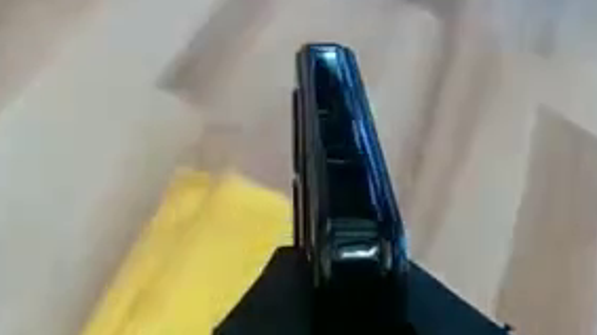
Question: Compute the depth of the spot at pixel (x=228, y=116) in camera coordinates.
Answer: roughly 308mm

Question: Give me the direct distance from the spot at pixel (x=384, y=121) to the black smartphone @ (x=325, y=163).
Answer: roughly 240mm

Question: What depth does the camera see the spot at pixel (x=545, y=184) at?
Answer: roughly 349mm

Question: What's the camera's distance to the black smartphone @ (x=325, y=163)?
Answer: roughly 102mm

